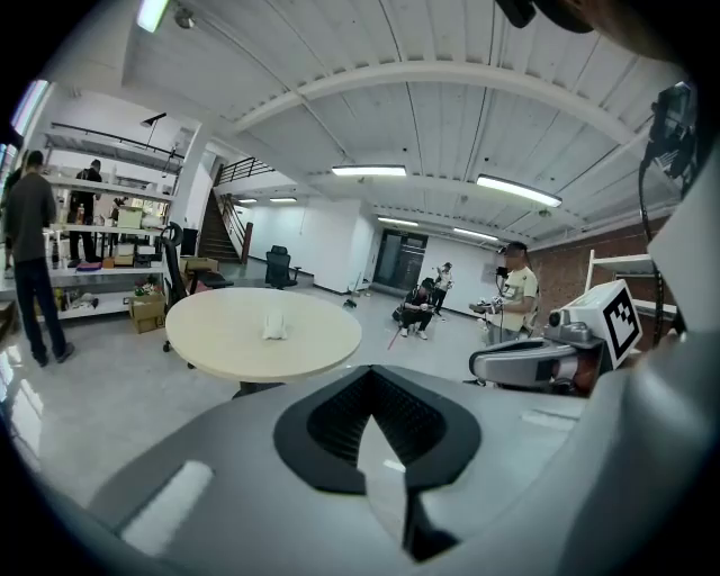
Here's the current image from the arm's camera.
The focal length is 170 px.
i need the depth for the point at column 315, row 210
Roughly 4.99 meters.

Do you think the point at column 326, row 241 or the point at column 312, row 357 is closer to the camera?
The point at column 312, row 357.

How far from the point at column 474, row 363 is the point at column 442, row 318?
Roughly 5.23 meters.

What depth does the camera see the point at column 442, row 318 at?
Roughly 4.79 meters.

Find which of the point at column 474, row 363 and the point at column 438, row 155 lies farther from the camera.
The point at column 438, row 155.

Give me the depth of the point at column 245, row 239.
Roughly 4.57 meters.

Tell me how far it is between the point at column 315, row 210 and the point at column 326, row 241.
Roughly 1.10 meters.

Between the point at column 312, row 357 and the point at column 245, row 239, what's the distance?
Roughly 5.56 meters.

